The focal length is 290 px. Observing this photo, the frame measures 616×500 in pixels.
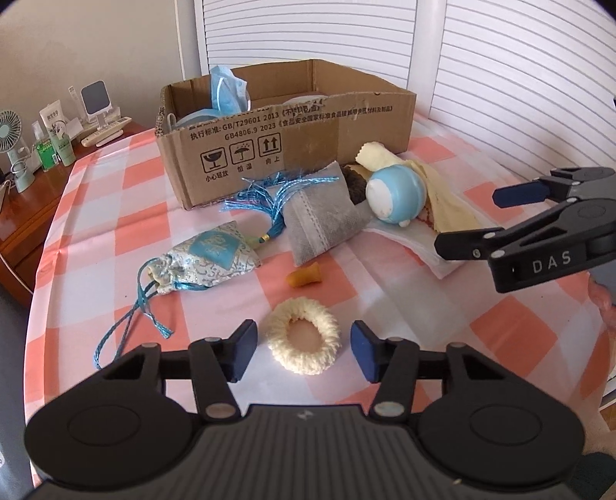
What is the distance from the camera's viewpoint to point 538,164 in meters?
0.335

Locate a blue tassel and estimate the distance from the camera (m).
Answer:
(270, 194), 0.235 m

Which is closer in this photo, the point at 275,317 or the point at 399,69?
the point at 275,317

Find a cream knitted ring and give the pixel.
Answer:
[303, 340]

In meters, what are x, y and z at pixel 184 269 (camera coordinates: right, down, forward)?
(-0.079, 0.009, 0.176)

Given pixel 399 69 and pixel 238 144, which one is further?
pixel 399 69

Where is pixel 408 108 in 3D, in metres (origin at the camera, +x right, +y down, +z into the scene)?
(0.106, -0.152, 0.253)

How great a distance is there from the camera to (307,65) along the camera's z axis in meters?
0.398

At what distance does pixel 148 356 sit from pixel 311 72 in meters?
0.480

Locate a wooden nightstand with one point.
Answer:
(26, 195)

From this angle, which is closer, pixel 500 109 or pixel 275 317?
pixel 275 317

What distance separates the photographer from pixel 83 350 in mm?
147

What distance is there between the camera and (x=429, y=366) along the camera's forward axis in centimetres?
8.5

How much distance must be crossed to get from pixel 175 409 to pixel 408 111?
304 millimetres

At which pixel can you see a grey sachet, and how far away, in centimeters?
(323, 227), 19.6 centimeters

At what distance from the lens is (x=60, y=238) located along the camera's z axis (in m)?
0.213

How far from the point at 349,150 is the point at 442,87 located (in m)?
0.287

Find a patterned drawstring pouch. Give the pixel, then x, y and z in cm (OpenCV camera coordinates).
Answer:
(210, 256), at (-6.0, 0.0, 17.7)

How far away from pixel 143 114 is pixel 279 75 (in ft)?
2.125

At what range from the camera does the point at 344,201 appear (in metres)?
0.200

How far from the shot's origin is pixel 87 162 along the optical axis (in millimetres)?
326

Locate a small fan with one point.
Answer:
(8, 135)

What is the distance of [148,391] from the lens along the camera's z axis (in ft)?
0.193
